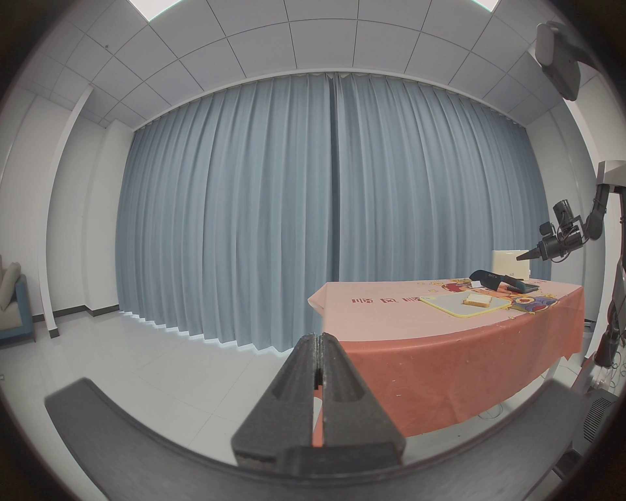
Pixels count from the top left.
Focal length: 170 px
Checking: how far is pixel (457, 155) from my camera right now? Use a full sentence. Answer: In camera coordinates, pixel (457, 155) has a depth of 1.19 m.
Report the depth value at pixel (181, 168). Use a full sentence. Answer: Seen from the camera, pixel (181, 168) lies at a depth of 1.42 m.
Is pixel (206, 350) out past 2 m from the camera? Answer yes or no. Answer: no
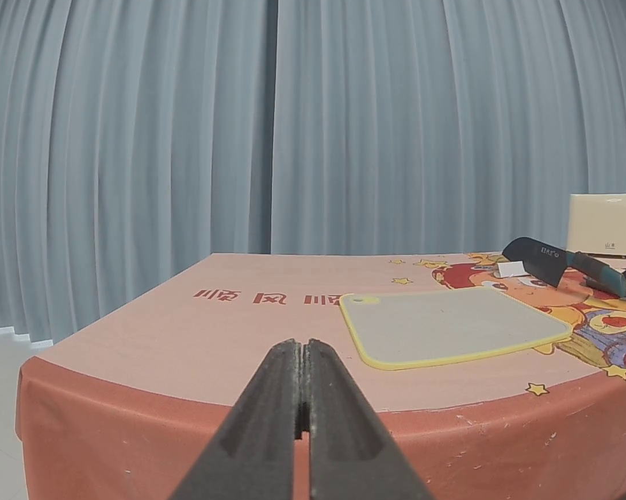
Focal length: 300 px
Checking: how far is pixel (522, 245) from my camera right now? Use a full sentence. Answer: In camera coordinates, pixel (522, 245) has a depth of 0.53 m.
Report the depth value at pixel (92, 262). Use a full sentence. Answer: Seen from the camera, pixel (92, 262) lies at a depth of 1.26 m.
Is pixel (198, 361) out past 0.6 m from the camera? Answer yes or no. Answer: no
